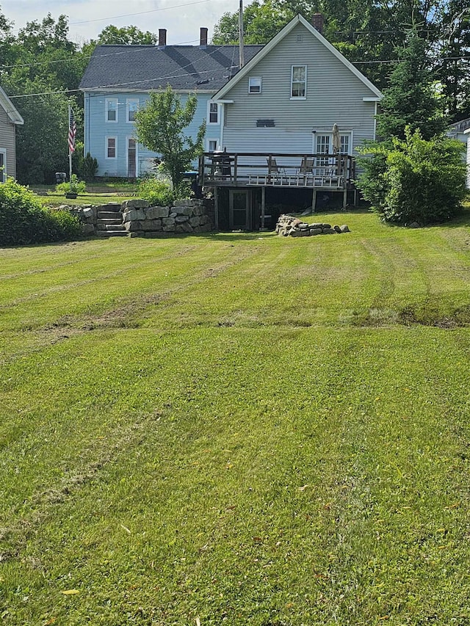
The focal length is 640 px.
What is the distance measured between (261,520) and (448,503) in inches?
40.6

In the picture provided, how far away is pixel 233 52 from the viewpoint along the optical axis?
3809 cm

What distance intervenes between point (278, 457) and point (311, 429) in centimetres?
48

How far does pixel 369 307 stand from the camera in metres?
7.68

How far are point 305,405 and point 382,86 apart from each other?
3447 centimetres

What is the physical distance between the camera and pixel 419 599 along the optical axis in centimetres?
279

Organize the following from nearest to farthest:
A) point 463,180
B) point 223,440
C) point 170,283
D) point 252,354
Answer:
point 223,440, point 252,354, point 170,283, point 463,180

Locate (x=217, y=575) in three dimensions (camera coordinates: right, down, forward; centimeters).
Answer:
(-8, 119, 292)

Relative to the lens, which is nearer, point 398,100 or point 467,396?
point 467,396

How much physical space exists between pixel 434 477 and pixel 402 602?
1123mm

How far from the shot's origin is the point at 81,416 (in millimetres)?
4582

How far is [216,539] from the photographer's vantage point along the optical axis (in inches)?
125

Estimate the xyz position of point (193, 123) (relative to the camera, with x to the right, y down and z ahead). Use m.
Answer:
(-2.44, -11.14, 37.84)

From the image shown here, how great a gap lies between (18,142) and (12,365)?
33764 mm

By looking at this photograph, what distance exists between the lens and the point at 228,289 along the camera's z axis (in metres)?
8.78

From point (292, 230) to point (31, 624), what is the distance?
1439 centimetres

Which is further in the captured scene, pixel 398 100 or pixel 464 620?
pixel 398 100

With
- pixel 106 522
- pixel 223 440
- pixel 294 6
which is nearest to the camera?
pixel 106 522

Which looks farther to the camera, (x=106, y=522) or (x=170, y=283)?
(x=170, y=283)

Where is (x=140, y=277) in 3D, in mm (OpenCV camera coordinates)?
(-1461, -557, 9961)

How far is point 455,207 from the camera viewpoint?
16203mm

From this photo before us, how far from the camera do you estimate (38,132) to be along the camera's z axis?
36469mm

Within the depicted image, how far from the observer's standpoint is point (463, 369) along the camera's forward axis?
219 inches
